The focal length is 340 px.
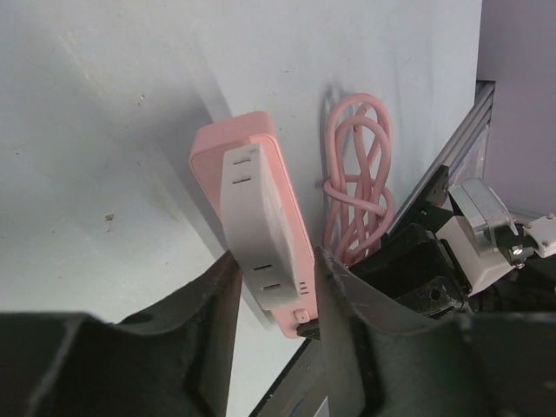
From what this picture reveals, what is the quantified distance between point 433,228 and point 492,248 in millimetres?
199

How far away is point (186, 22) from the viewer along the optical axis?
168 mm

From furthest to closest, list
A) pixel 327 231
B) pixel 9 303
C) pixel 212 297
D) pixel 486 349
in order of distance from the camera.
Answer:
pixel 327 231 → pixel 9 303 → pixel 212 297 → pixel 486 349

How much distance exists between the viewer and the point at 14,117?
0.425 ft

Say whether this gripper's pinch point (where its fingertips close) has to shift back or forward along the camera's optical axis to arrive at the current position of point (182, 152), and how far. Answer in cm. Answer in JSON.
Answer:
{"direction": "forward", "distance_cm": 3.8}

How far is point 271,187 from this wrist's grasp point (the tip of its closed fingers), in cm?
2.7

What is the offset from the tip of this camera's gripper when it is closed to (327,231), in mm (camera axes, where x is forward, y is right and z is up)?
(163, 45, -4)

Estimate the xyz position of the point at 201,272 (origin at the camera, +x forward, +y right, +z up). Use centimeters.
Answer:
(22.1, -5.1, -4.2)

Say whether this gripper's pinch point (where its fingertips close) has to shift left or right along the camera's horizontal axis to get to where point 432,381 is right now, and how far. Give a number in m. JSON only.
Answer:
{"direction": "right", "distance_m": 0.020}

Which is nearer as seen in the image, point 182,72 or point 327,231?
point 182,72

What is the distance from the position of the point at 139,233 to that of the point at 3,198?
6.1 centimetres

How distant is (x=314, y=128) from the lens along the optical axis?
0.865 ft

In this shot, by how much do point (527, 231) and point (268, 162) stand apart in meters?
0.169

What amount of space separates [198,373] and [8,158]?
0.397 ft

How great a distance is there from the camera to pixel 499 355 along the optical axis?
0.030 m

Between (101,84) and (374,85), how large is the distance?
0.240m

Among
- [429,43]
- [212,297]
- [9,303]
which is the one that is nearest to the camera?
[212,297]

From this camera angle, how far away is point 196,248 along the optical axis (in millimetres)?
212

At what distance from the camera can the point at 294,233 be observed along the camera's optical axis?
19.4 cm

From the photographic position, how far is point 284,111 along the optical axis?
0.772ft

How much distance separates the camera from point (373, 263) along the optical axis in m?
0.283

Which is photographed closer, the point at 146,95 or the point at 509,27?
the point at 146,95

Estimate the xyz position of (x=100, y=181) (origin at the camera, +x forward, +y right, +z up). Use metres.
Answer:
(0.159, -0.086, 0.013)

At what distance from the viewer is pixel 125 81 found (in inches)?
6.11

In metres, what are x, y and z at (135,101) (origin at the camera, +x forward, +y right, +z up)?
(0.161, -0.069, 0.051)

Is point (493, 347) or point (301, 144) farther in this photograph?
point (301, 144)

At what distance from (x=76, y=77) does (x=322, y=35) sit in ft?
0.556
